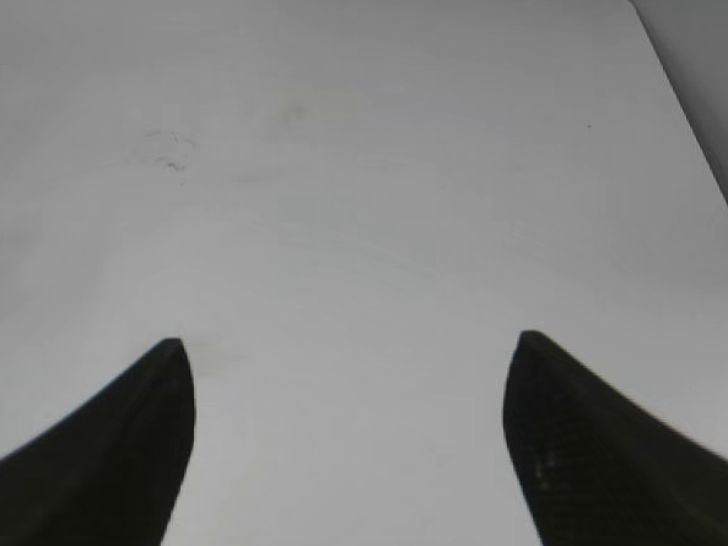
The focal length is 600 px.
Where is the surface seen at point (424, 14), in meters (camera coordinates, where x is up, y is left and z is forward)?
(0.242, -0.056, 0.561)

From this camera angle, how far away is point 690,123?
51.9cm

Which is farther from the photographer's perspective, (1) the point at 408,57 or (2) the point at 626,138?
(1) the point at 408,57

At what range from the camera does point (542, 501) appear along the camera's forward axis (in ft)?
0.350

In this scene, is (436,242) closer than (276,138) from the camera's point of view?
Yes

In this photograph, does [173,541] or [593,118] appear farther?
[593,118]

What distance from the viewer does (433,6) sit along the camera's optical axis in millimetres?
568

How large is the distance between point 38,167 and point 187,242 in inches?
5.15

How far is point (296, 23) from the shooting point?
0.543 m

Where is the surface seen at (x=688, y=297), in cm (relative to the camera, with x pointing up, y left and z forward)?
(-1.5, -20.3, 38.3)

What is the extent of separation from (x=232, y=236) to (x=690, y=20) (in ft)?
1.386

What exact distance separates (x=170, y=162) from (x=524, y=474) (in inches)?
14.97

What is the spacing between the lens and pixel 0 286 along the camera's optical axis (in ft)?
1.198

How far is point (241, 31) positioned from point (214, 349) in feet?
1.045

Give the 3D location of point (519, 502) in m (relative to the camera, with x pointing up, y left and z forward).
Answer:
(-0.114, -0.078, 0.306)

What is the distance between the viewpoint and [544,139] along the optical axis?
46.5cm

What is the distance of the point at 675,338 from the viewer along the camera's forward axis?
0.365 m

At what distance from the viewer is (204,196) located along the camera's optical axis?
416 millimetres

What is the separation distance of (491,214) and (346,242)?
104mm

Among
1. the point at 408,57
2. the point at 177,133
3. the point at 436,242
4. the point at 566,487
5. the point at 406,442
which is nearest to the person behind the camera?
the point at 566,487

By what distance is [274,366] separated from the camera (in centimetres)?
34.3

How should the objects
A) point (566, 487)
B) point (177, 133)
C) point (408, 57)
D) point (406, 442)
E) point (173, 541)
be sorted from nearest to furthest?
point (566, 487) → point (173, 541) → point (406, 442) → point (177, 133) → point (408, 57)

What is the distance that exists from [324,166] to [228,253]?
0.332 ft
